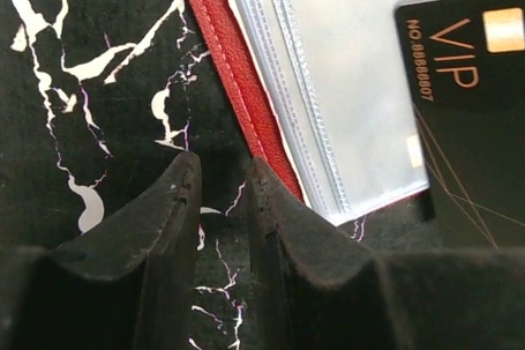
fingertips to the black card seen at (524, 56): 8.6 centimetres
